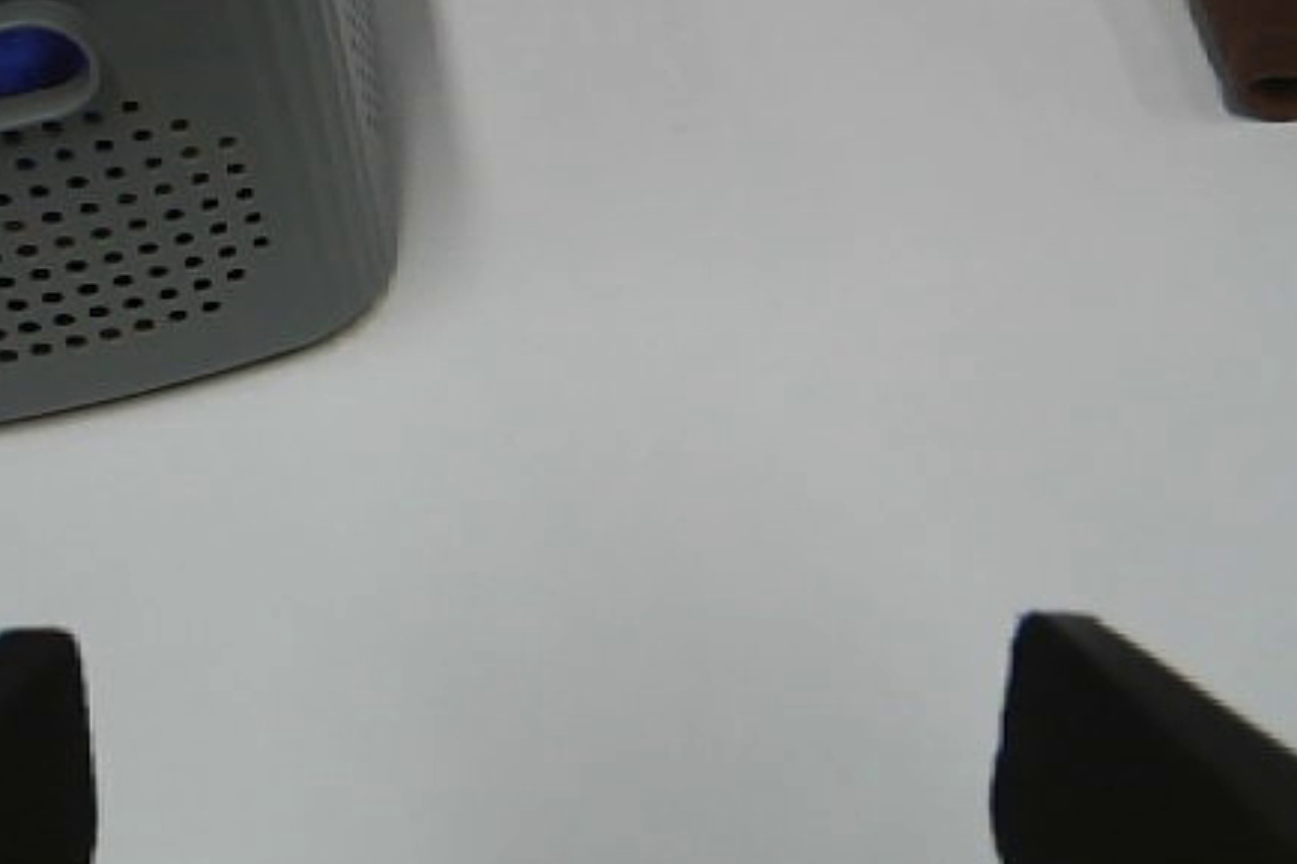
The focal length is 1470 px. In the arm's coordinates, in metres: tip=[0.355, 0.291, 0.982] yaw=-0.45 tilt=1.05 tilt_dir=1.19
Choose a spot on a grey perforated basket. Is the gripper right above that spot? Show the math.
Grey perforated basket: pixel (10, 225)
Spot straight below the gripper: below the image
Offset right in the image ≈ -0.161 m
Offset up in the image ≈ 0.231 m
Image right, in the arm's axes = (cos(yaw), sin(yaw)) = (cos(-0.45), sin(-0.45)) = (0.900, -0.435)
Image up, in the arm's axes = (-sin(yaw), cos(yaw)) = (0.435, 0.900)
Move = offset right × image right + offset up × image up = -0.161 × (0.900, -0.435) + 0.231 × (0.435, 0.900) = (-0.044, 0.278) m
New position = tip + move = (0.355, 0.291) + (-0.044, 0.278) = (0.311, 0.569) m
Length of the move = √((-0.044)² + 0.278²) = 0.281 m
Lined up (within 0.02 m)? 0.281 ≥ 0.02, so no
